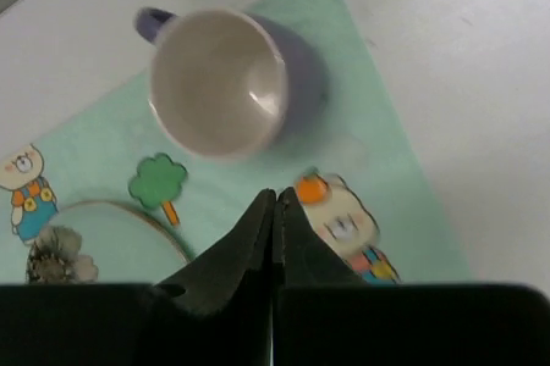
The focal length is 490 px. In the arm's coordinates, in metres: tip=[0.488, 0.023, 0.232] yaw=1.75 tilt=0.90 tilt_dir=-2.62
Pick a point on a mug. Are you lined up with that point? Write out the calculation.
Mug: pixel (237, 83)
Where the gripper would land if it went straight down: (402, 152)
Error right in the picture ≈ -0.116 m
Error up in the picture ≈ 0.049 m
Picture right, in the arm's axes = (cos(yaw), sin(yaw)) = (cos(1.75), sin(1.75)) = (-0.178, 0.984)
Picture up, in the arm's axes = (-sin(yaw), cos(yaw)) = (-0.984, -0.178)
Move = error right × picture right + error up × picture up = -0.116 × (-0.178, 0.984) + 0.049 × (-0.984, -0.178) = (-0.028, -0.123) m
Goal = tip + move = (0.488, 0.023) + (-0.028, -0.123) = (0.460, -0.100) m
Distance to move = √((-0.028)² + (-0.123)²) = 0.126 m
Lined up (within 0.02 m)? 0.126 ≥ 0.02, so no
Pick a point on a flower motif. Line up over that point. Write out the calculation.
Flower motif: pixel (55, 261)
Where the gripper would land if it went straight down: (402, 152)
Error right in the picture ≈ -0.315 m
Error up in the picture ≈ -0.106 m
Picture right, in the arm's axes = (cos(yaw), sin(yaw)) = (cos(1.75), sin(1.75)) = (-0.178, 0.984)
Picture up, in the arm's axes = (-sin(yaw), cos(yaw)) = (-0.984, -0.178)
Move = error right × picture right + error up × picture up = -0.315 × (-0.178, 0.984) + (-0.106) × (-0.984, -0.178) = (0.160, -0.291) m
Goal = tip + move = (0.488, 0.023) + (0.160, -0.291) = (0.648, -0.268) m
Distance to move = √(0.160² + (-0.291)²) = 0.332 m
Lined up before moving (within 0.02 m)? 0.332 ≥ 0.02, so no
